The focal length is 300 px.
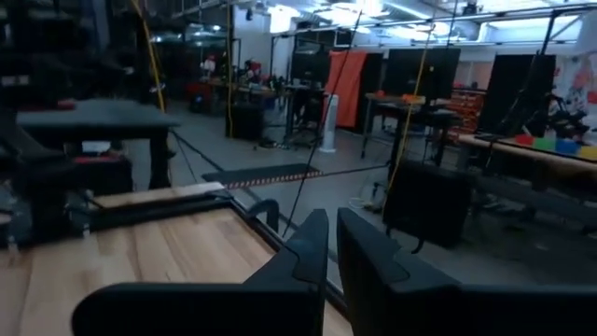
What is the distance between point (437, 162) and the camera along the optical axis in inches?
109.60

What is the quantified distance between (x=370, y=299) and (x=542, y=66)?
403.1 cm

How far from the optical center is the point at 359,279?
7.9 cm

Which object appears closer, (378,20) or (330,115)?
(330,115)

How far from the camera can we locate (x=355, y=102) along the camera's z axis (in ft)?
17.68

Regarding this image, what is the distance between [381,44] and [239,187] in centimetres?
372.2

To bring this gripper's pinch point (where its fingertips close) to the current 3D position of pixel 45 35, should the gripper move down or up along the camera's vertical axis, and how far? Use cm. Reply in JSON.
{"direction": "up", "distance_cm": 20.3}

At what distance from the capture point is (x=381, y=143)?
4936mm

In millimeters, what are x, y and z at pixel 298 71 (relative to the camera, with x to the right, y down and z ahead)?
(-36, -1448, 4507)

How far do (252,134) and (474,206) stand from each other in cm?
323.6

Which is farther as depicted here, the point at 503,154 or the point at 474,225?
the point at 474,225

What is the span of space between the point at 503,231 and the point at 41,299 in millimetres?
3106

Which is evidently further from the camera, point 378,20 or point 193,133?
point 378,20

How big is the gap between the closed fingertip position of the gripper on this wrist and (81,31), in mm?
513

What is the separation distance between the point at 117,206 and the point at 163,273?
0.26 metres

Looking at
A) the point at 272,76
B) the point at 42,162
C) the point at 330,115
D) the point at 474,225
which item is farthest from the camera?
the point at 272,76

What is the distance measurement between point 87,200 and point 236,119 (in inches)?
164.60

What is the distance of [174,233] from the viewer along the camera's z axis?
2.094ft

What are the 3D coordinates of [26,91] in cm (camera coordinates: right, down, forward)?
(-34.7, -9.8, 37.9)

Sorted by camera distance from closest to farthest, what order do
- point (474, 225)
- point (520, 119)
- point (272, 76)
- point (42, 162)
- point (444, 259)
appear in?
point (42, 162)
point (444, 259)
point (520, 119)
point (474, 225)
point (272, 76)

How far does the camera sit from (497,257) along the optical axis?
2.21 m

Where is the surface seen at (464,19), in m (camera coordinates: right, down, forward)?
(2.622, -2.415, 4.847)

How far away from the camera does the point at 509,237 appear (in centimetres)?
252.3

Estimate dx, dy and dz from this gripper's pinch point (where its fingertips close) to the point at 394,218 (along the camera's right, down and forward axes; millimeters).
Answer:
(734, 382, 2327)

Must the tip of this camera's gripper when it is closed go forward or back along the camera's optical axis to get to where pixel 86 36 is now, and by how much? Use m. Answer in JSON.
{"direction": "forward", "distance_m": 0.336}

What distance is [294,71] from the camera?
451.5 centimetres

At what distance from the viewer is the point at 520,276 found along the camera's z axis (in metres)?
2.01
